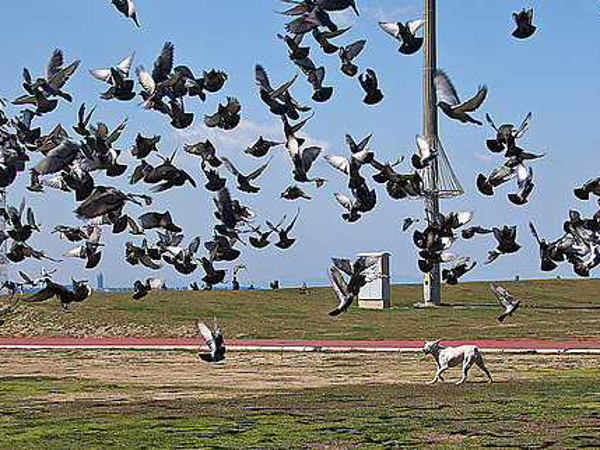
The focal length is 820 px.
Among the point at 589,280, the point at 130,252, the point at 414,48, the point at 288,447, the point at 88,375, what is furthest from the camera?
the point at 589,280

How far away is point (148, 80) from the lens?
7639mm

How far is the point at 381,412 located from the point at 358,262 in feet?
18.4

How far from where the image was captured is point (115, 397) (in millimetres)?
16157

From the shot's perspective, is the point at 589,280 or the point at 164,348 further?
the point at 589,280

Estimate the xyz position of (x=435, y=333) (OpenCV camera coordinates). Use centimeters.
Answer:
(508, 406, 3065)

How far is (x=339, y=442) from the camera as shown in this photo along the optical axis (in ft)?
34.8

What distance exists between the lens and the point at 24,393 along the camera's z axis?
56.5 feet

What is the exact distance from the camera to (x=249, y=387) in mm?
17663

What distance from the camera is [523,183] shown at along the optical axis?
7565 millimetres

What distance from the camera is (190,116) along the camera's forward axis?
7828mm

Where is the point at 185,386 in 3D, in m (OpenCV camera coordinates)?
(-2.47, 3.50, 18.03)

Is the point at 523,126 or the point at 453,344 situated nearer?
the point at 523,126

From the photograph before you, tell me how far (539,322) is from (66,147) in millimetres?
30493

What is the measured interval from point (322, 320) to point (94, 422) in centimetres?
2359

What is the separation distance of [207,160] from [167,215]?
0.68 m

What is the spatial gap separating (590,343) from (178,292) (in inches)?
1024

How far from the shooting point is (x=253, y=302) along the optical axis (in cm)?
4182

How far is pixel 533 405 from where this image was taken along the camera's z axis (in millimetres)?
13327

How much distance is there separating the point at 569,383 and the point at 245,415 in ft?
24.1

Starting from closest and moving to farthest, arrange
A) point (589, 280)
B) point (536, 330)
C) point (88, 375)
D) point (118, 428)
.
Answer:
point (118, 428) < point (88, 375) < point (536, 330) < point (589, 280)

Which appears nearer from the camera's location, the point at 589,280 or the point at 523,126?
the point at 523,126

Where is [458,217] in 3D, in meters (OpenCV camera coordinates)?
(1.59, -0.08, 8.25)
